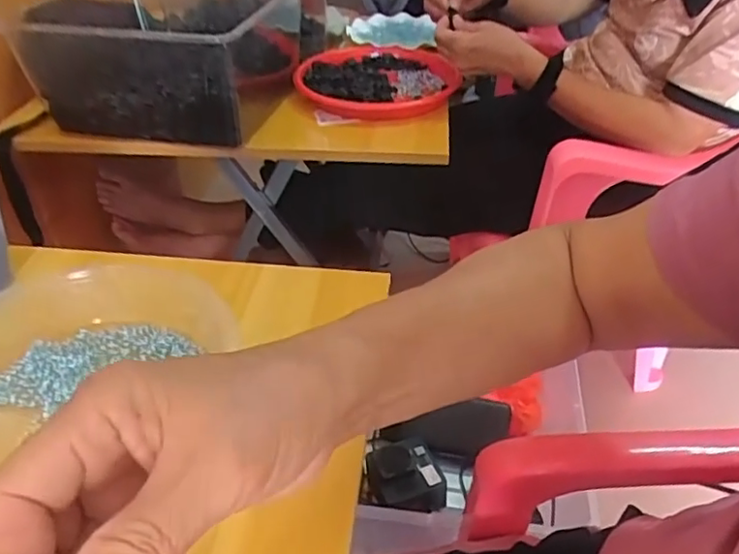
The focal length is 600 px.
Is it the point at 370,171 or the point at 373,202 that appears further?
the point at 373,202

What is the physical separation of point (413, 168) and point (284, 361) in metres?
0.584

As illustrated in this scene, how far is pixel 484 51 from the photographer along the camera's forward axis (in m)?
0.755

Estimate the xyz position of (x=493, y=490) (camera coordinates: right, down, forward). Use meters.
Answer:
(0.088, 0.151, 0.416)

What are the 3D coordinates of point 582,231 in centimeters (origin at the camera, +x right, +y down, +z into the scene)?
(13.5, -2.8, 37.1)

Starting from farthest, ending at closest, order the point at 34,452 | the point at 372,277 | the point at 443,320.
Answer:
the point at 372,277 > the point at 443,320 > the point at 34,452

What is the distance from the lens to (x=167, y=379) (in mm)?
205

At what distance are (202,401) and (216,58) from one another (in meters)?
0.641

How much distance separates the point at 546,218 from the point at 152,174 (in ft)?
2.539

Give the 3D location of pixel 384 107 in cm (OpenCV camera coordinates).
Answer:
(2.2, -22.3, 79.6)

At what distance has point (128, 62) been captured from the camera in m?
0.848

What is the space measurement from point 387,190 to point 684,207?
0.562 metres

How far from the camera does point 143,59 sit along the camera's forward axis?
83.2 centimetres

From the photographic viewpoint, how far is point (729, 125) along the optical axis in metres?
0.745

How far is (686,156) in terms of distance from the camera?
0.758 meters

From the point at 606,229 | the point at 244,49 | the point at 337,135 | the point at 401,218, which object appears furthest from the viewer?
the point at 401,218

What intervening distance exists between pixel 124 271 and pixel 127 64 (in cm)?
53.0

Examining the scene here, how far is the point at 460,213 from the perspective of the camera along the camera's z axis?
0.898m

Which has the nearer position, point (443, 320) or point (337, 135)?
point (443, 320)

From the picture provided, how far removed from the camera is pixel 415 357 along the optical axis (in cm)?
26.9

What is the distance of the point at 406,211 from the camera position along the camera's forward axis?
0.894m

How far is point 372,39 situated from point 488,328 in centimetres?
87.7

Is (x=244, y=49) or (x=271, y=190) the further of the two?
(x=271, y=190)
